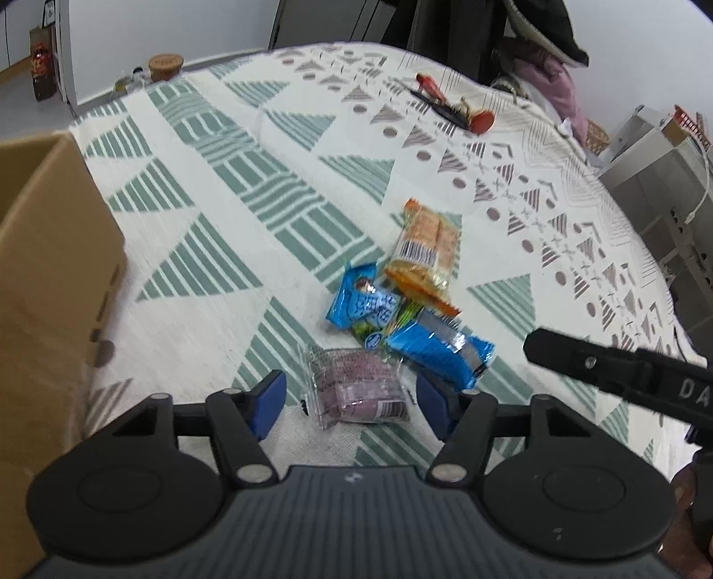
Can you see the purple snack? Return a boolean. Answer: true
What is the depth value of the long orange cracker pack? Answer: About 19.3 cm.
